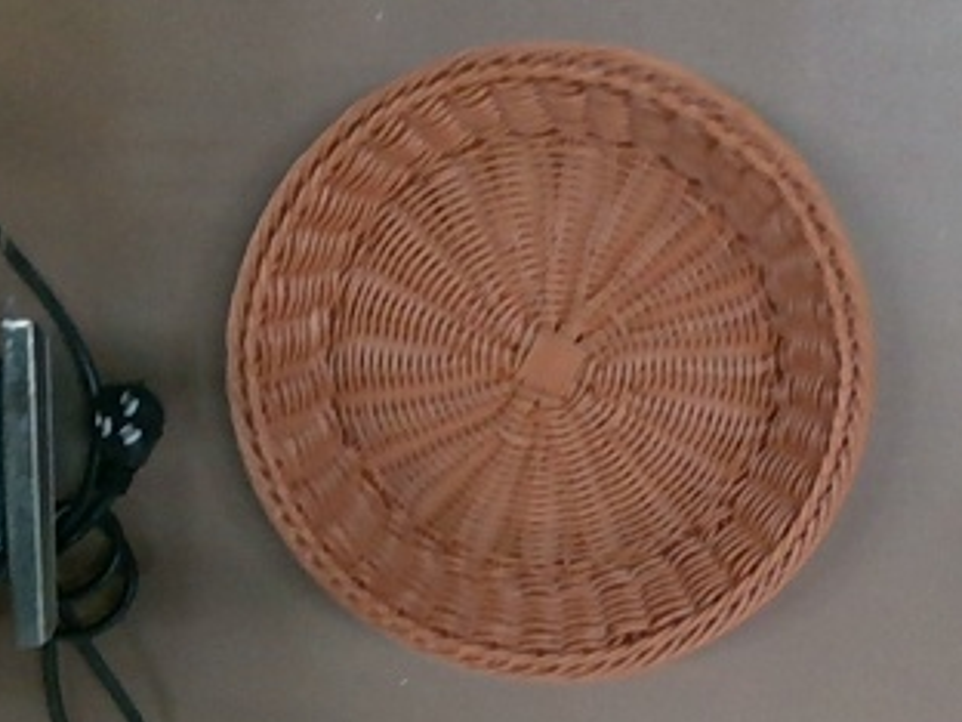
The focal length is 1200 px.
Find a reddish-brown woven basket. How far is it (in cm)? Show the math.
Position in the image: (553, 319)
Edges: (229, 361), (867, 361)
Span in the image = 867 − 229 = 638 px
Real span ≈ 28.9 cm
Distance = focal length × real span / span in the image = 1200 × 28.9 / 638 = 54.4 cm
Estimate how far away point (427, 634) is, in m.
0.576
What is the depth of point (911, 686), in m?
0.632
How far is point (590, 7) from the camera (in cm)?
55.6
